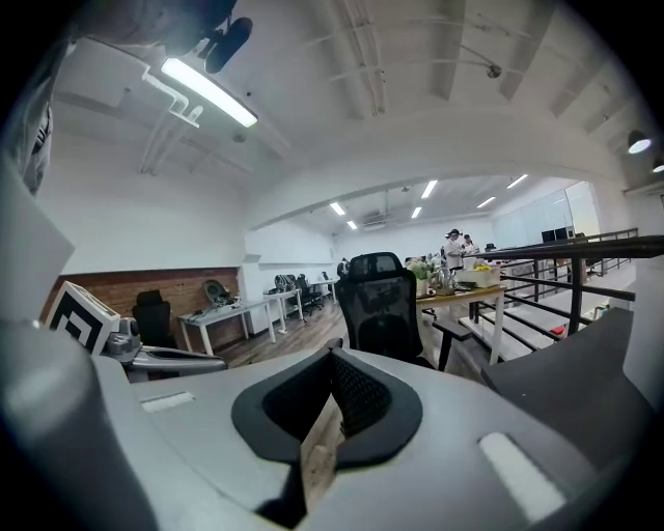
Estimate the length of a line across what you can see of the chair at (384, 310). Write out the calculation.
Physical span ≈ 47.1 cm
Endpoints: (343, 317), (416, 306)
Span in pixels = √((416 − 343)² + (317 − 306)²) = 74 px
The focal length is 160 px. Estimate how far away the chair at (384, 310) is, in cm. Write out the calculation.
Depth = focal length × physical span / span in pixels = 160 × 47.1 / 74 = 101.8 cm
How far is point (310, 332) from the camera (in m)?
2.83
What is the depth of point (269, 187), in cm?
261.6
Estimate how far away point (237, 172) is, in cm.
252.7
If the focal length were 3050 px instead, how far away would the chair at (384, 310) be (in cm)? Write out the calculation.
Depth = focal length × physical span / span in pixels = 3050 × 47.1 / 74 = 1941.3 cm
